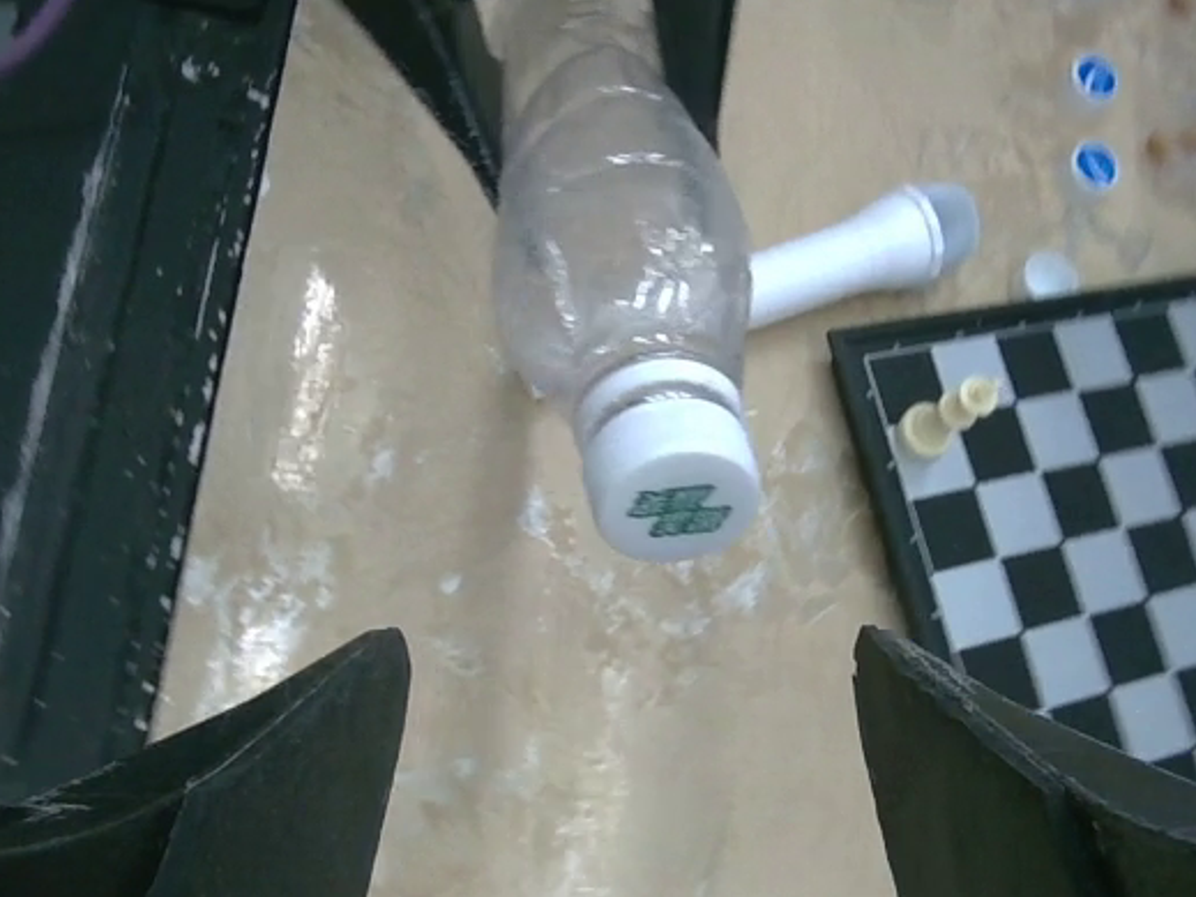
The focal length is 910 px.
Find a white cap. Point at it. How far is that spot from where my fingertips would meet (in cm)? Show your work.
Where the fingertips would meet: at (629, 651), depth: about 14.9 cm
White cap: at (674, 483), depth: about 15.0 cm
Forward = object depth - fingertip depth = 15.0 - 14.9 = 0.1 cm
Right of the fingertips: about 0.7 cm
Down from the fingertips: about -2.8 cm
Distance = sqrt(forward^2 + right^2 + down^2) = sqrt(0.1^2 + 0.7^2 + (-2.8)^2) = 2.9 cm
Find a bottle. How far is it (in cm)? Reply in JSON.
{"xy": [623, 284], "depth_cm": 16.9}
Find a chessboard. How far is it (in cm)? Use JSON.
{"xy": [1123, 552], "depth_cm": 43.3}
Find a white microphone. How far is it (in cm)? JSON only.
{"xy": [909, 238], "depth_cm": 42.0}
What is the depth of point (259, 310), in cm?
39.7
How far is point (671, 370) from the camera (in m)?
0.16
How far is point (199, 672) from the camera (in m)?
0.36
